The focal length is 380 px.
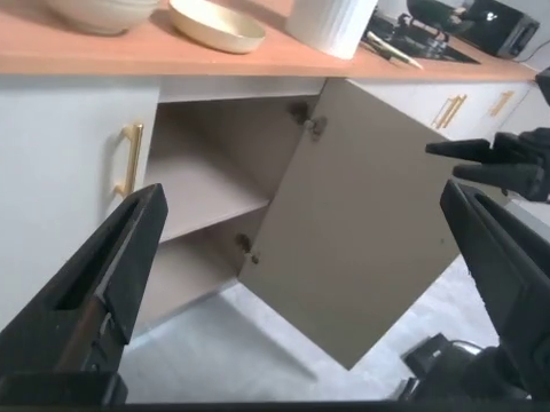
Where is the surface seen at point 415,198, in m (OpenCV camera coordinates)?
(0.261, -0.014, 0.690)

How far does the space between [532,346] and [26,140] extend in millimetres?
434

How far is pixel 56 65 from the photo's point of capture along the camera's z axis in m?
0.329

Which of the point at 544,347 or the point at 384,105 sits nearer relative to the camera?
the point at 544,347

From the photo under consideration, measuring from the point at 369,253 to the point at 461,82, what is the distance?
664 mm

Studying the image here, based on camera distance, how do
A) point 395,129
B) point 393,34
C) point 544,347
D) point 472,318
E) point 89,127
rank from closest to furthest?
1. point 544,347
2. point 89,127
3. point 395,129
4. point 393,34
5. point 472,318

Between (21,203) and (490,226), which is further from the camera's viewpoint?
(21,203)

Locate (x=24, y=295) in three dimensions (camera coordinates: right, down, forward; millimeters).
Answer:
(-352, 127, 523)

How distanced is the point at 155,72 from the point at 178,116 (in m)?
0.674

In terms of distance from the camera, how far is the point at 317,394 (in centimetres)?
103.8

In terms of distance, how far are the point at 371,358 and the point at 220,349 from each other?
20.69 inches

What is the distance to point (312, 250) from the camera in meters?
0.874

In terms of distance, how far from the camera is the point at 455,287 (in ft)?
5.363

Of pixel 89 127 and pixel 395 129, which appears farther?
pixel 395 129

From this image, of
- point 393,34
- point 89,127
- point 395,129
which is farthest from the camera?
point 393,34

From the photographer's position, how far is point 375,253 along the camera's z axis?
0.777 meters

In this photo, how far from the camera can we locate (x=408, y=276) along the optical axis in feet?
2.450

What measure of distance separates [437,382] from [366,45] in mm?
743

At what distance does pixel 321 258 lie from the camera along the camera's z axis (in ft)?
2.842

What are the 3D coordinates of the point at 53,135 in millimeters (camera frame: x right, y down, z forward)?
(-232, -74, 391)

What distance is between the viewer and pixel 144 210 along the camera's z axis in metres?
0.111

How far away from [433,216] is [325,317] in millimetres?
383

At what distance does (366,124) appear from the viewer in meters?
0.708
